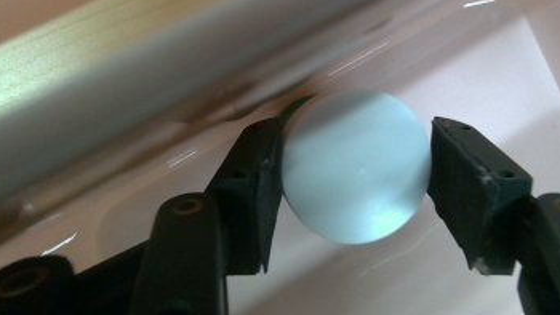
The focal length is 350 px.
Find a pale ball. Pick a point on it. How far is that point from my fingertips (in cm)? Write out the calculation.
Where the fingertips would meet: at (351, 146), depth ≈ 11.4 cm
Pale ball: at (356, 167), depth ≈ 7.2 cm
Ahead = object depth - fingertip depth = 7.2 - 11.4 = -4.2 cm
Right of the fingertips ≈ -0.3 cm
Down from the fingertips ≈ 0.2 cm
Total distance = √(ahead² + right² + down²) = √((-4.2)² + (-0.3)² + 0.2²) = 4.2 cm
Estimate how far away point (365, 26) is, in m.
0.14
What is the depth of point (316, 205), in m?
0.07
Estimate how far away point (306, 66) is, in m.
0.14
